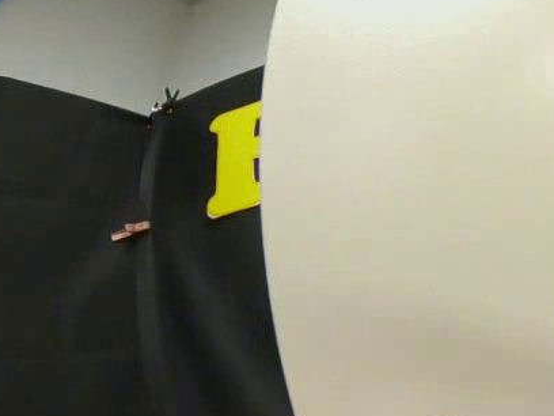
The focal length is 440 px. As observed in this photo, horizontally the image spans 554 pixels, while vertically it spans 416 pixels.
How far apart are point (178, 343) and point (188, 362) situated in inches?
2.14

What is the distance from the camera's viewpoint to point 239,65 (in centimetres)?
119.1

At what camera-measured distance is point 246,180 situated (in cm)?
101.7

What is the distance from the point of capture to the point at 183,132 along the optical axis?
118.3 cm

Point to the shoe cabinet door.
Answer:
(503, 267)

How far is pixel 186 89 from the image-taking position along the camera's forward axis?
4.190 feet

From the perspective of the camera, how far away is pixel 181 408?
0.951 m

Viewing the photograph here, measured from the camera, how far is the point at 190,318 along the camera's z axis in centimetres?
99.4

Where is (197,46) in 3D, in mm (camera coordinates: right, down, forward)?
(-328, -587, 1343)

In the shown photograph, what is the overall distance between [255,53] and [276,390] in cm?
95.0

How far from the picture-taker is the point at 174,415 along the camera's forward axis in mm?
954

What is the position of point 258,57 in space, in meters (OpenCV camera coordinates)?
(-0.100, -0.459, 1.165)

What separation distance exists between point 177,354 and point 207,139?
1.872 feet

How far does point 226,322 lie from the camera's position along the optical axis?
0.946 meters
